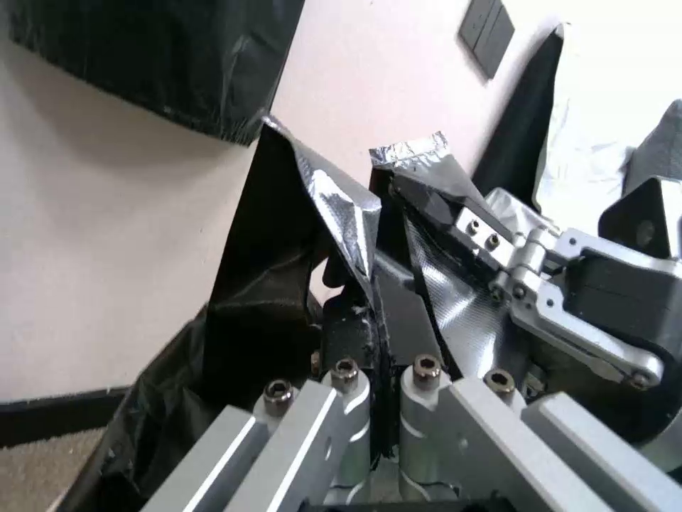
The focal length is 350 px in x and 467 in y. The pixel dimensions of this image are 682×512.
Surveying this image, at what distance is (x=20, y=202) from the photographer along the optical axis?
1.144 feet

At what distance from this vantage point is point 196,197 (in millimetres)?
465

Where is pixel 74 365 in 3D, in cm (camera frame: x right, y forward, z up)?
(-35.7, 46.0, -10.3)

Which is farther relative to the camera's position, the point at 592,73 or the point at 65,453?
the point at 592,73

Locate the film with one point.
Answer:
(264,285)

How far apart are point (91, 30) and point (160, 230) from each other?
0.703ft

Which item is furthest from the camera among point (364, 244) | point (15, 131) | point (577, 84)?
point (577, 84)

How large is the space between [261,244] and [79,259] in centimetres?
37.8

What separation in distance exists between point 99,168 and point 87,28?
0.141 meters

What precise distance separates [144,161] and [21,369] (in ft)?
0.808

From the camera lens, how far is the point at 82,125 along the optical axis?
35.3 cm

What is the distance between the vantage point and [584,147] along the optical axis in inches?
35.05

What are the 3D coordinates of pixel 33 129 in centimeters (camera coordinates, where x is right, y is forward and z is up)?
(-29.7, 33.0, 9.8)

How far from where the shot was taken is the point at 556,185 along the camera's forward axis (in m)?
0.905

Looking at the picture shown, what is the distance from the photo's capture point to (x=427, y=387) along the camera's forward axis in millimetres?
100

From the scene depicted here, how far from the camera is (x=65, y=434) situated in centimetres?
47.2

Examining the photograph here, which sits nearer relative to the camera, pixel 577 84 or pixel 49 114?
pixel 49 114

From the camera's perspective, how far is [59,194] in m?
0.366
